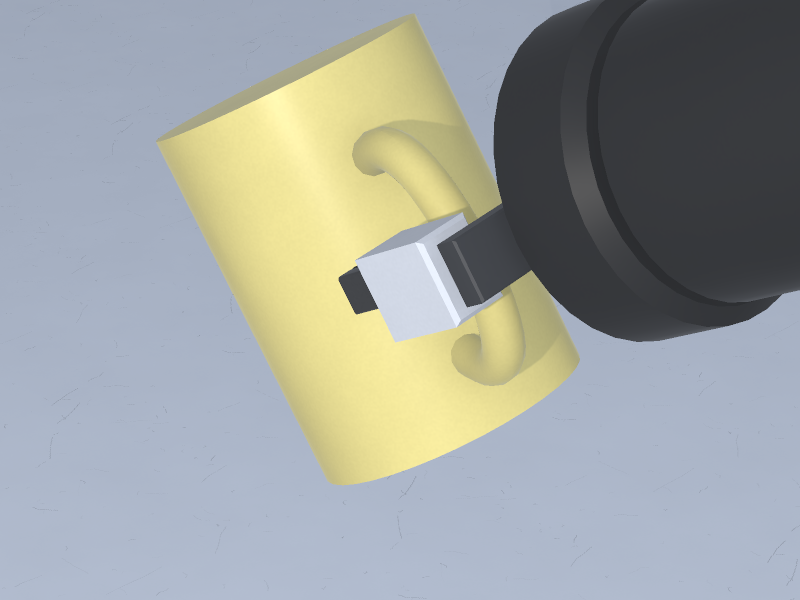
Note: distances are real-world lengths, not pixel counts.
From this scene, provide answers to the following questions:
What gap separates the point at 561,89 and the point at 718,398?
0.650 m

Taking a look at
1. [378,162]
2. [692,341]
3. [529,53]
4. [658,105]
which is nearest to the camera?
[658,105]

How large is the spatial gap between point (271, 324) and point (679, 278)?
125mm

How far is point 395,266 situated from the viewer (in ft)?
1.600

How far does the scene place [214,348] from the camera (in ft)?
3.776

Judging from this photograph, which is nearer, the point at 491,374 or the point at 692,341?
the point at 491,374

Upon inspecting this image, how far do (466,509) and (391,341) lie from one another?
467mm

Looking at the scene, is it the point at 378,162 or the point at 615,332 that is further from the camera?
the point at 378,162

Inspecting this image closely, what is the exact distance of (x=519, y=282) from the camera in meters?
0.560

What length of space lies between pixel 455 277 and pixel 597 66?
0.052 metres

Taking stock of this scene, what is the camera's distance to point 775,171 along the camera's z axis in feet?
1.417

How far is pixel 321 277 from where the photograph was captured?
54.4cm

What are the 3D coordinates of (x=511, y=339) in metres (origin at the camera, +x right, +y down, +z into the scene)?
(0.025, 0.009, 0.518)

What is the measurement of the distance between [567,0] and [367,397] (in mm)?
1168

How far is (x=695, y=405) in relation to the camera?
109.6 cm

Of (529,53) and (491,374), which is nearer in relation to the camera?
(529,53)

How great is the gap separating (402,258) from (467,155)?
0.261ft

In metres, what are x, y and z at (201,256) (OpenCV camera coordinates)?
(-0.107, -0.023, 1.256)

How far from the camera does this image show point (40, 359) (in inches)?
44.84

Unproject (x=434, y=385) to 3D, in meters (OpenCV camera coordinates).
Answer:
(0.008, 0.020, 0.547)

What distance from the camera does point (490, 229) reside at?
1.587 feet

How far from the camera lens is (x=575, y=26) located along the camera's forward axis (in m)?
0.478

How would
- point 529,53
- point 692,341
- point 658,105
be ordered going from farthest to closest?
point 692,341 → point 529,53 → point 658,105
